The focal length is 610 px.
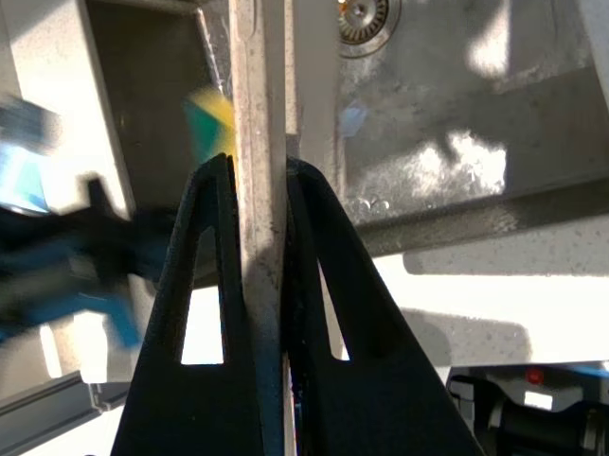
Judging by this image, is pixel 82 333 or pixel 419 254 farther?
pixel 82 333

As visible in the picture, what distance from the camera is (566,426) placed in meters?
1.103

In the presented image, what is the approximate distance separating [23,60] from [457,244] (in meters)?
0.633

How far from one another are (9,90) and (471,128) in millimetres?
600

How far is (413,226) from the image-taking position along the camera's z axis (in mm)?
676

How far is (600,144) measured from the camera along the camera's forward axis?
0.621 meters

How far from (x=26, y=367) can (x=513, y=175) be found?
649 mm

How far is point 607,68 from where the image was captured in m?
0.452

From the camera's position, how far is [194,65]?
85.0 cm

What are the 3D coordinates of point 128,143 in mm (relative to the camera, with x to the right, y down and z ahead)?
(-222, -106, 731)

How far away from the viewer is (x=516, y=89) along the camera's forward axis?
65.7 cm

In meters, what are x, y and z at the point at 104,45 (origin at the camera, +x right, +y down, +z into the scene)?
(-0.252, -0.230, 0.724)

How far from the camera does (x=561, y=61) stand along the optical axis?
0.631 m

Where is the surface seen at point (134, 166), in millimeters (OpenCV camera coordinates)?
(-214, -77, 734)

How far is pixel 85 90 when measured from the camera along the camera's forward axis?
727 millimetres

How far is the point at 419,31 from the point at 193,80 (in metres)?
0.318

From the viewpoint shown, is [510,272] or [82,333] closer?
[510,272]

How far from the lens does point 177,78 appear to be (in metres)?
0.817

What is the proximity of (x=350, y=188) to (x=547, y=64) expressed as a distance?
256 millimetres

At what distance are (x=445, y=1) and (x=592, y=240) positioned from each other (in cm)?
33.9
